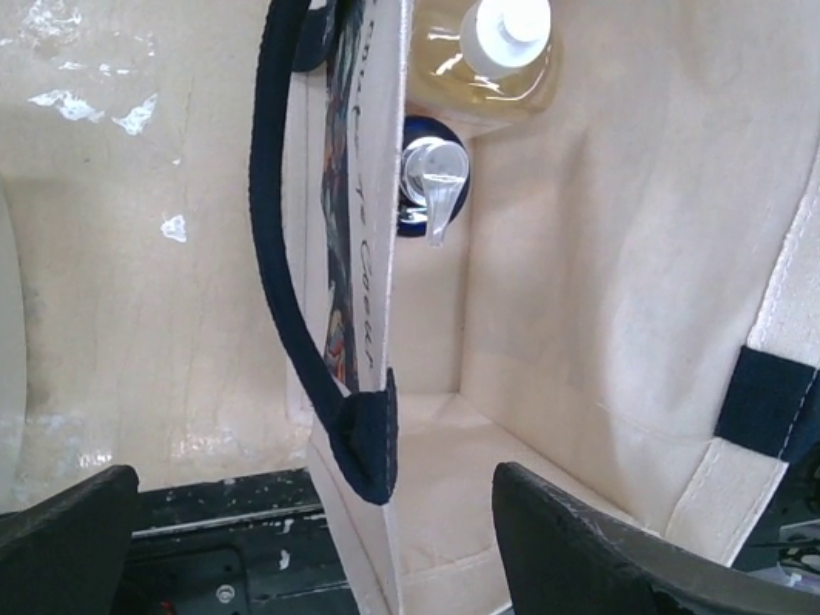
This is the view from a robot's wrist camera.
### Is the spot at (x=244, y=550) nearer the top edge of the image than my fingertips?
no

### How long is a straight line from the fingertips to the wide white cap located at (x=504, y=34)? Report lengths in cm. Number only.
18.1

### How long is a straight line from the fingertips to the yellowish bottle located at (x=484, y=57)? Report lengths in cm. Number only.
17.9

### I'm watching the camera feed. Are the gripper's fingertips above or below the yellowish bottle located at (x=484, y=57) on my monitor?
below

